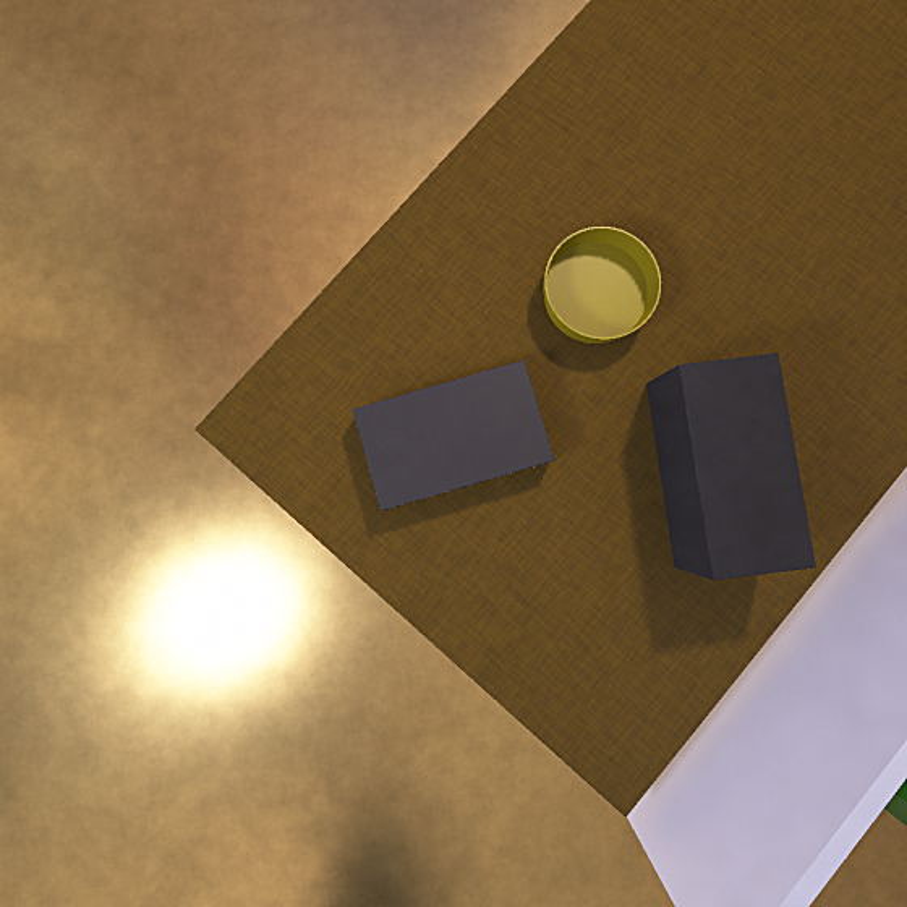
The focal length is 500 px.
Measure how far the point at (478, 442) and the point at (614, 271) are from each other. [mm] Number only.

301

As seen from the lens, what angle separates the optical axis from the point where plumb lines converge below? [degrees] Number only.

5

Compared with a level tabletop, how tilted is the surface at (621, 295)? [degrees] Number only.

0

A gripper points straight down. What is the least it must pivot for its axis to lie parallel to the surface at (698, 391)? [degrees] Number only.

90

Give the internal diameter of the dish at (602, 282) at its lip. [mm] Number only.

145

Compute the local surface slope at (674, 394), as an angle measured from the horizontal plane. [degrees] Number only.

90

